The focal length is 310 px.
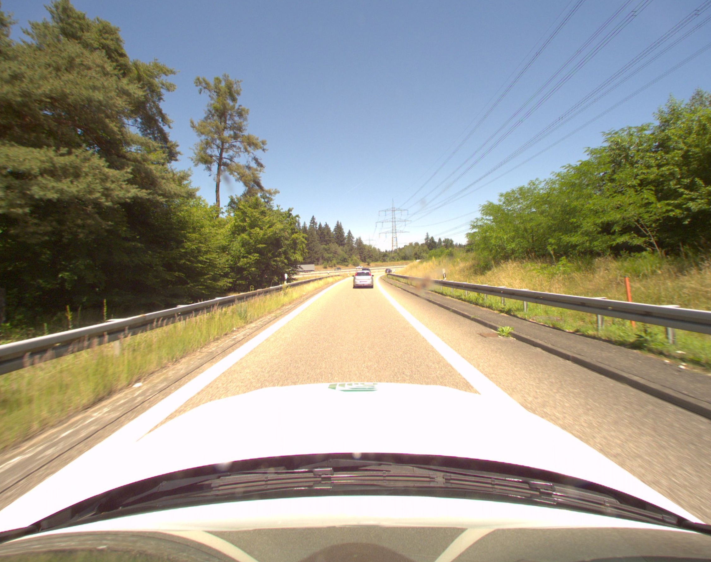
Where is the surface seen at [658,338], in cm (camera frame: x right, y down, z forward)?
(495, 92, 513)

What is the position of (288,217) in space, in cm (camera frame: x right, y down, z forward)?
(-637, -594, 2854)

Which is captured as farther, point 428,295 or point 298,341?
point 428,295

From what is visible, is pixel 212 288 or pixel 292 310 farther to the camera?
pixel 212 288

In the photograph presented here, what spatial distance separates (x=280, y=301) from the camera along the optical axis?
41.6 feet

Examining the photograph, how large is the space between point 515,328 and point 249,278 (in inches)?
667

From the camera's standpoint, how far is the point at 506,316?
875 cm

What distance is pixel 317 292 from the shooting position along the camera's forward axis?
20.9 m

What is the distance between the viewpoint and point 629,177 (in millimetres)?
13020

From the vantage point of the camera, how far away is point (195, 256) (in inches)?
534

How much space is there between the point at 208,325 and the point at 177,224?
8.90 metres

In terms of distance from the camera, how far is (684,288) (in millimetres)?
7874

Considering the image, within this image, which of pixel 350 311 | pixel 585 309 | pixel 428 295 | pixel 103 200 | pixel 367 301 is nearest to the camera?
pixel 585 309

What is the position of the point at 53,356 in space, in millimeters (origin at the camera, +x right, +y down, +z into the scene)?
(-3593, 889, 3597)

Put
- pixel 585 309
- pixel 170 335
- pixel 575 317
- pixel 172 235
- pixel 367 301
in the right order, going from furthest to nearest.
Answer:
1. pixel 367 301
2. pixel 172 235
3. pixel 575 317
4. pixel 585 309
5. pixel 170 335

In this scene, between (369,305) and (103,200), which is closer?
(103,200)

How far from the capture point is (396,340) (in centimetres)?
657

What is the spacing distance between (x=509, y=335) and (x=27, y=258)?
1573cm

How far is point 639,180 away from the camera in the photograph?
1425 cm

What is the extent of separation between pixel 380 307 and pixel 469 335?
18.0ft

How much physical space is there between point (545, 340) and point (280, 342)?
5.29m

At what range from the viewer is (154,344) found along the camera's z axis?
535cm

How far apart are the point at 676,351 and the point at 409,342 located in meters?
4.01
